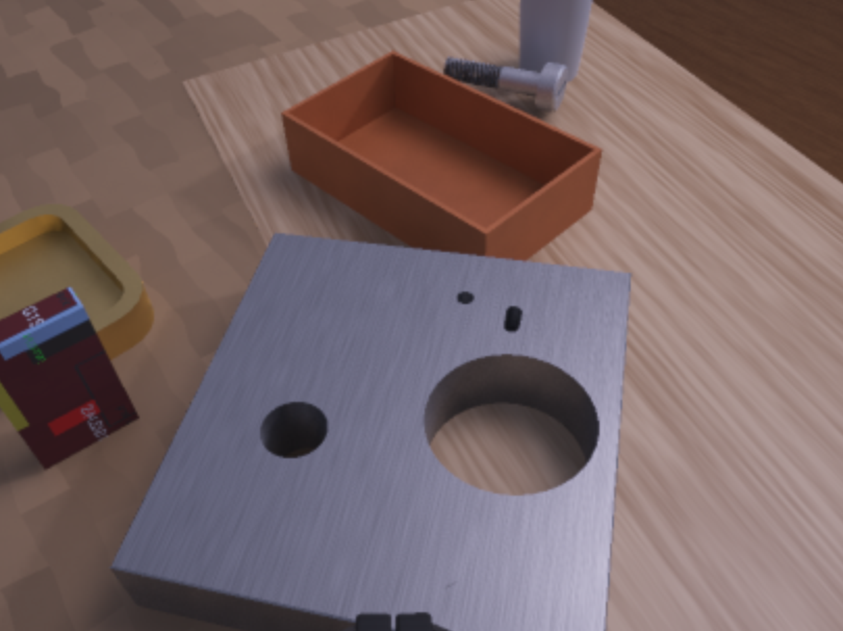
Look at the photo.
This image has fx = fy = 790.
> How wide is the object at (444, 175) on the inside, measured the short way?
about 2 in
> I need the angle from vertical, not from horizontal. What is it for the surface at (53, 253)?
about 90 deg
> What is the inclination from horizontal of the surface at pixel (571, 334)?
about 0 deg
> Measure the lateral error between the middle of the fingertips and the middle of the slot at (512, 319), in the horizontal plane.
about 5 in
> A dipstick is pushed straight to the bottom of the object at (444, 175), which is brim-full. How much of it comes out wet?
about 1 in
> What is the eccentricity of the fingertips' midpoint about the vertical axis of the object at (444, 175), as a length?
about 8 in
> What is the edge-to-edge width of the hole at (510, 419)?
about 2 in
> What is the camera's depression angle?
about 47 deg
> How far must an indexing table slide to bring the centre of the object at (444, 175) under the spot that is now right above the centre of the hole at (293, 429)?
about 5 in
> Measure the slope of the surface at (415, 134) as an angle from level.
about 0 deg
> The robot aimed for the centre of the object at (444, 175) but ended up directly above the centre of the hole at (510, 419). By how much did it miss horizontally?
about 5 in
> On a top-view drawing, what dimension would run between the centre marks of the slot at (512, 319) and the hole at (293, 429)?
about 3 in
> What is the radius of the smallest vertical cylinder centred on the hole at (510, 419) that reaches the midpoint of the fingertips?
about 3 in
